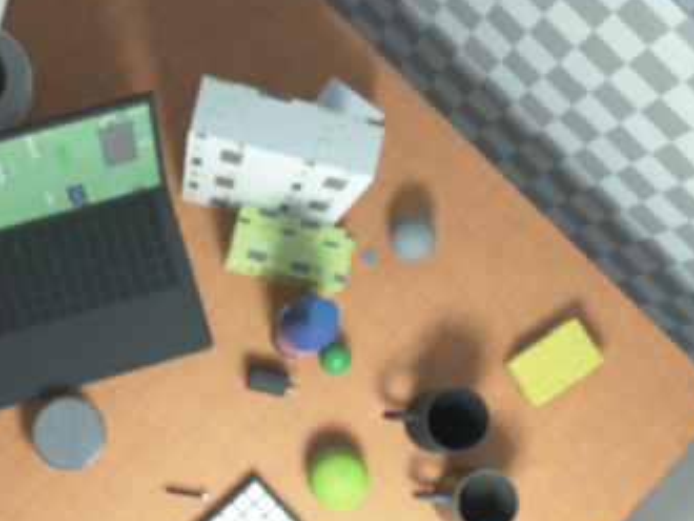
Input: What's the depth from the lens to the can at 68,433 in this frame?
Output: 1189 millimeters
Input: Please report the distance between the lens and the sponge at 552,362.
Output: 1302 millimeters
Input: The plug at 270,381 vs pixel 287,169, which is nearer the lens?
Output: Pixel 287,169
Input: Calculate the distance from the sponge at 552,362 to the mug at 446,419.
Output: 141 millimeters
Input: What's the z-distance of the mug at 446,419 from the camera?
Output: 1300 millimeters
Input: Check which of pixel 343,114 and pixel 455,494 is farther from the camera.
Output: Pixel 455,494
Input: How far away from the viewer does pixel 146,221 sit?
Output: 1265 millimeters
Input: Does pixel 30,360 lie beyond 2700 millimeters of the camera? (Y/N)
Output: N
